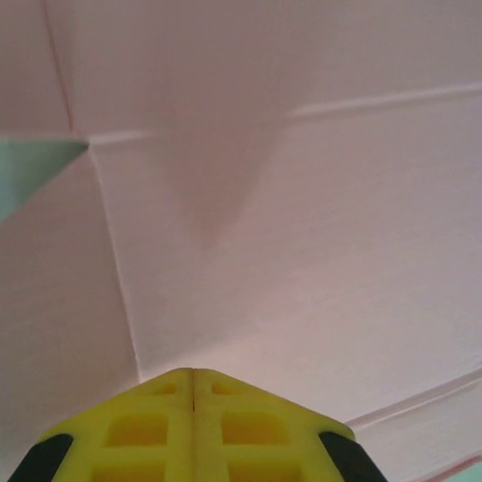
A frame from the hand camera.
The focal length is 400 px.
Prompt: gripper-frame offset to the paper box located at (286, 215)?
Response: 2.6 centimetres right, then 3.2 centimetres up, then 3.2 centimetres forward.

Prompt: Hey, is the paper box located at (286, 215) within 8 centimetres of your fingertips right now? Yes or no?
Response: Yes.

